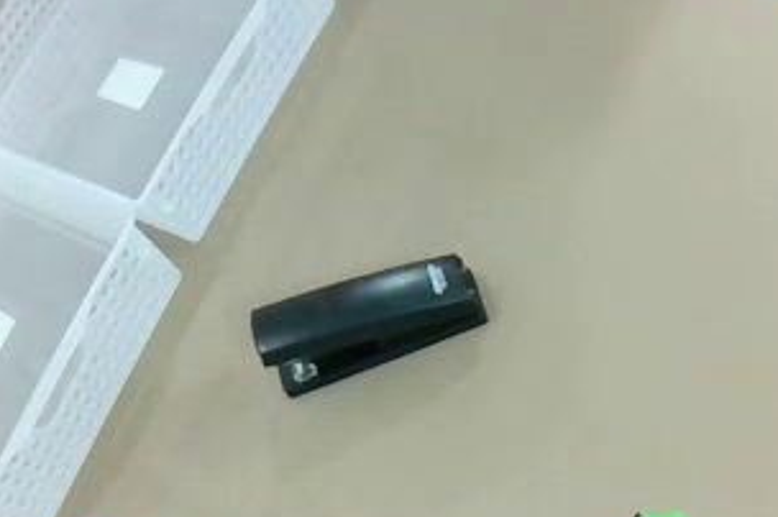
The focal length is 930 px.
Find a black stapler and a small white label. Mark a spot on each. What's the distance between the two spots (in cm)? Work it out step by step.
Black stapler: at (321, 336), depth ≈ 46.4 cm
Small white label: at (134, 80), depth ≈ 65.8 cm
Difference in the image plane ≈ 22.9 cm
Depth difference = 65.8 − 46.4 = 19.4 cm
Distance = √(difference in the image plane² + depth difference²) = √(22.9² + 19.4²) = 30.0 cm
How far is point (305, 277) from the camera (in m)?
0.54
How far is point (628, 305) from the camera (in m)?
0.46
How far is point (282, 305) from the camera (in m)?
0.47
